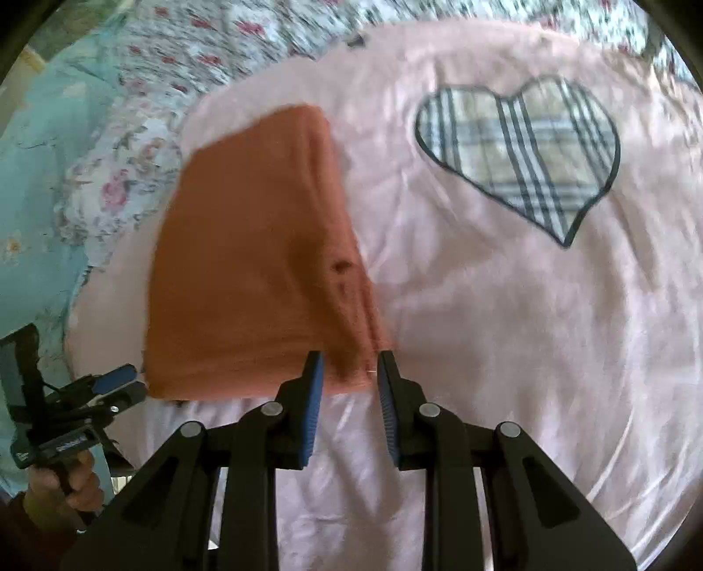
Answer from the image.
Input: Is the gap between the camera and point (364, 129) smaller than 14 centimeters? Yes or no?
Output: no
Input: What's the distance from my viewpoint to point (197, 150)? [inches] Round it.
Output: 12
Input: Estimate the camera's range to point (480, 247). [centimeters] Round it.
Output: 16
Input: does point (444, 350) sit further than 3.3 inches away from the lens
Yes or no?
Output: yes
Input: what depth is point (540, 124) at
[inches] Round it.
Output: 6
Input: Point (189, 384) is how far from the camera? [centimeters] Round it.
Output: 18
